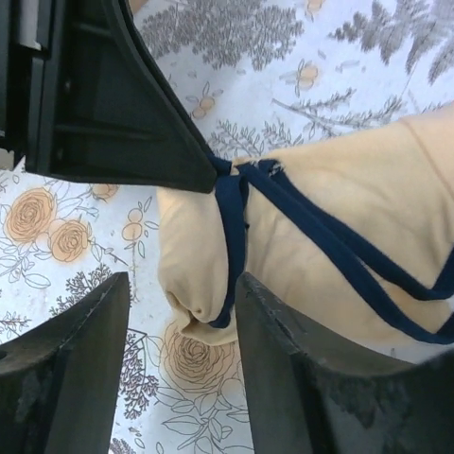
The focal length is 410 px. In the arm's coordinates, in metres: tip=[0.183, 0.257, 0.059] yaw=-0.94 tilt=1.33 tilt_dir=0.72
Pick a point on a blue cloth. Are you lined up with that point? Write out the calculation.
Blue cloth: at (347, 248)
Going straight down, the gripper lands at: (200, 297)
Gap right in the image ≈ 0.059 m
Gap up in the image ≈ 0.019 m
Image right, in the arm's axes = (cos(yaw), sin(yaw)) = (cos(-0.94), sin(-0.94)) = (0.590, -0.808)
Image up, in the arm's axes = (-sin(yaw), cos(yaw)) = (0.808, 0.590)
Move = gap right × image right + gap up × image up = 0.059 × (0.590, -0.808) + 0.019 × (0.808, 0.590) = (0.050, -0.036) m
Goal = tip + move = (0.183, 0.257) + (0.050, -0.036) = (0.233, 0.221) m
Distance to move = √(0.050² + (-0.036)²) = 0.062 m
Lined up (within 0.02 m)? 0.062 ≥ 0.02, so no
